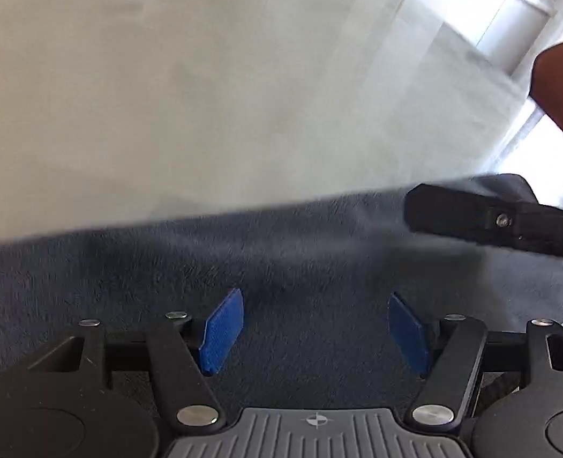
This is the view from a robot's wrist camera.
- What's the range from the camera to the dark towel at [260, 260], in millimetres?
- About 192 mm from the camera.
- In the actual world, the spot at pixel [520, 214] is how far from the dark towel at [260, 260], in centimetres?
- Close to 12.2 cm.
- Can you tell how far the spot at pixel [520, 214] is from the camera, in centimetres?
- Looks like 15.5 cm.
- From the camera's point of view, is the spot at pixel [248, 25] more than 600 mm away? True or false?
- False.
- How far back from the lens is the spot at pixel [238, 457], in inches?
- About 2.1 in.
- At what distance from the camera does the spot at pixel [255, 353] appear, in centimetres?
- Maybe 16.7 cm.
